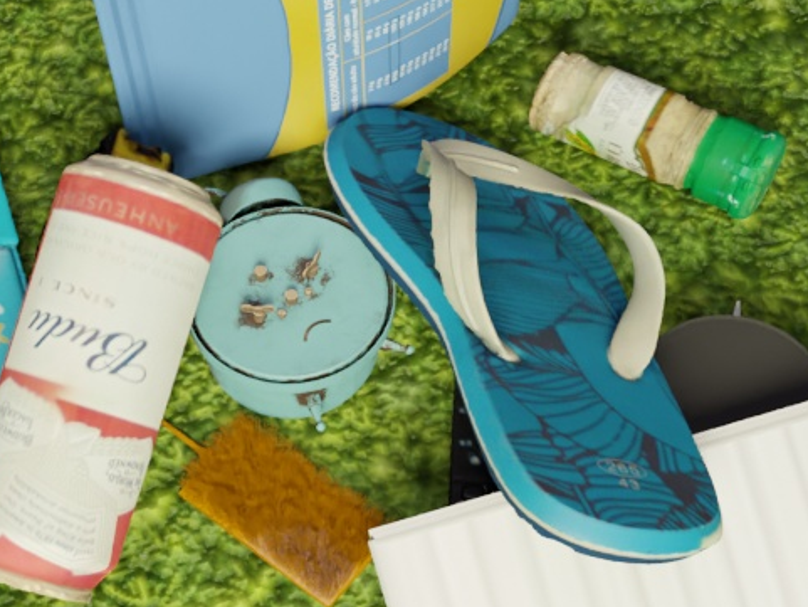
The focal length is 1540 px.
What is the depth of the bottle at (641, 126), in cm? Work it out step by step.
Edge pixels: (540, 81), (771, 183)
Real span across the line of sight: about 11.5 cm
Span in pixels = sqrt((771 - 540)^2 + (183 - 81)^2) = 253 px
Depth = focal length * real span / span in pixels = 1540 * 11.5 / 253 = 70.0 cm
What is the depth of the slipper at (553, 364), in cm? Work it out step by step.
Edge pixels: (402, 110), (656, 562)
Real span across the line of sight: about 20.4 cm
Span in pixels = sqrt((656 - 402)^2 + (562 - 110)^2) = 518 px
Depth = focal length * real span / span in pixels = 1540 * 20.4 / 518 = 60.6 cm
